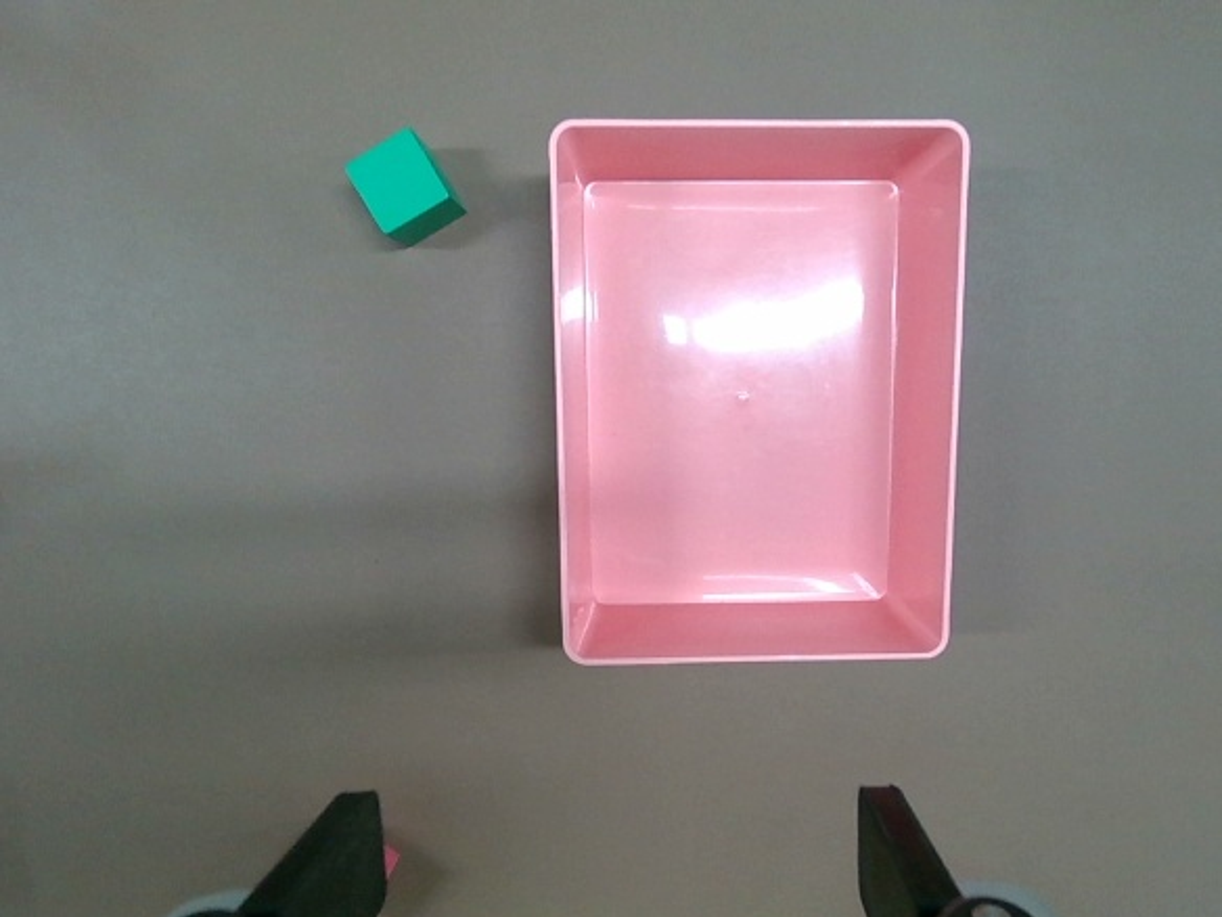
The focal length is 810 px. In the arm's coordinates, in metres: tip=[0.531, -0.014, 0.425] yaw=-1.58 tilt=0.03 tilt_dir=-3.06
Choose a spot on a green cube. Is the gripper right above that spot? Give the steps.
Green cube: at (411, 197)
Where the gripper would land: (652, 505)
Error right in the image: about -0.145 m
Error up in the image: about 0.203 m
Image right, in the arm's axes = (cos(yaw), sin(yaw)) = (cos(-1.58), sin(-1.58)) = (-0.009, -1.000)
Image up, in the arm's axes = (-sin(yaw), cos(yaw)) = (1.000, -0.009)
Move = error right * image right + error up * image up = -0.145 * (-0.009, -1.000) + 0.203 * (1.000, -0.009) = (0.204, 0.143) m
Target = tip + move = (0.531, -0.014) + (0.204, 0.143) = (0.735, 0.129) m
Distance to move = sqrt(0.204^2 + 0.143^2) = 0.249 m
Lined up (within 0.02 m)? 0.249 >= 0.02, so no
